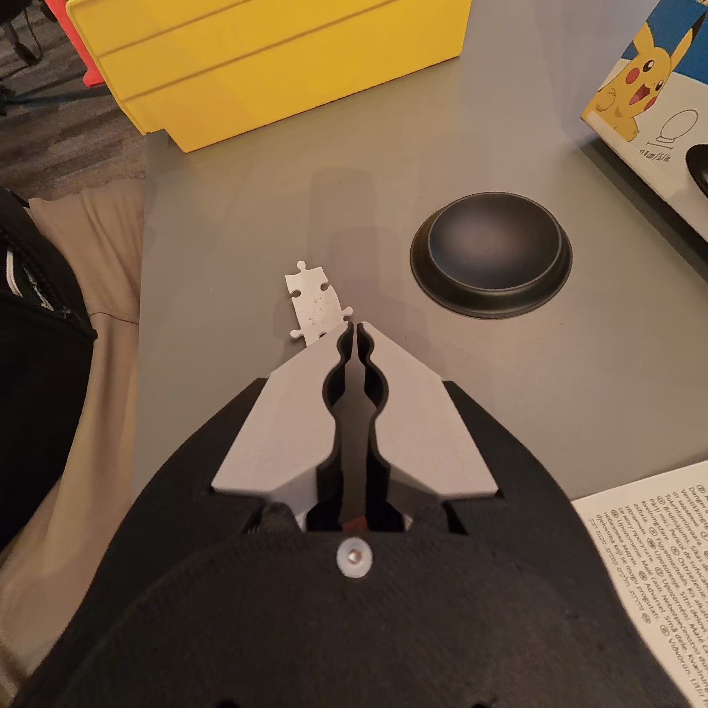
Measure the straight-line distance from the spot at (608, 528) to the grey table seen at (229, 229). Report lengths in centimetres. -> Roughly 28.4 cm.
Does the camera see the black round stand seen at (490, 254) from a shorter distance than the printed leaflet seen at (651, 555)? Yes or no? -> No.
Is the grey table seen at (229, 229) or the spot at (608, 528) the nearer one? -> It's the spot at (608, 528).
Could you tell me how far apart the spot at (562, 381) and the black round stand seen at (490, 254) really are, in centimetres? -> Around 7.7 cm, point to point.
